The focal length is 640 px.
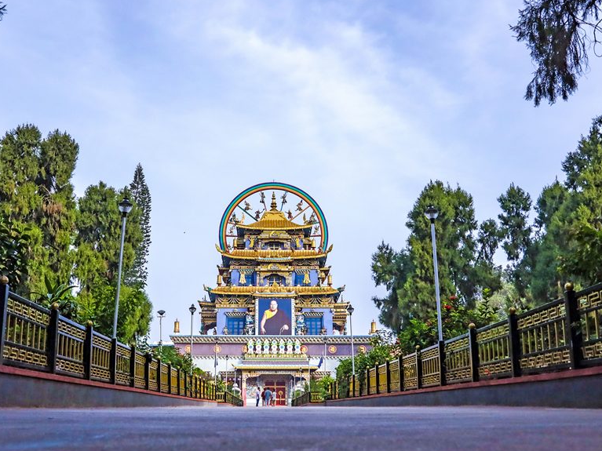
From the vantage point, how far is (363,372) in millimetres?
21132

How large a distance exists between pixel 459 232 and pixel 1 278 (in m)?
27.8

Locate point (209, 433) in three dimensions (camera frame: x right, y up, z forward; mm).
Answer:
(-300, -684, 2064)

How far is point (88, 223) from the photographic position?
1186 inches

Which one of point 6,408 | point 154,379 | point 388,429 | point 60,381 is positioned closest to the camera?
point 388,429

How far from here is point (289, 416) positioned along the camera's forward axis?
4.17m

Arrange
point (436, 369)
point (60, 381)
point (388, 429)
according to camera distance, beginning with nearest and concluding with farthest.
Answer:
1. point (388, 429)
2. point (60, 381)
3. point (436, 369)

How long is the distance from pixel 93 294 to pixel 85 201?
9860 millimetres

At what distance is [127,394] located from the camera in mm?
11686

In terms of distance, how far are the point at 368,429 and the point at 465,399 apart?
27.3 ft

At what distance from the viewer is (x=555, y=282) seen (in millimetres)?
24747

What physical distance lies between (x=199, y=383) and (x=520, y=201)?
57.4 ft

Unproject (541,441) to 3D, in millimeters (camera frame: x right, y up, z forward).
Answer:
(596, -539, 1599)

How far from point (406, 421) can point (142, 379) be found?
11.4 metres

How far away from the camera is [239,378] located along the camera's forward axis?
143 feet

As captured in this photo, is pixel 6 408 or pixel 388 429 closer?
pixel 388 429

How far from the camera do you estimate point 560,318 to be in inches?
283

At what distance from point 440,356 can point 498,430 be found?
10.1m

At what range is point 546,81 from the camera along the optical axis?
8.42 meters

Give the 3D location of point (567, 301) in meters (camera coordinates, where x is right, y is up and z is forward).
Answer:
(2.86, -0.82, 6.98)

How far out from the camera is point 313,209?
162ft

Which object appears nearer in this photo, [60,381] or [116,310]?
[60,381]
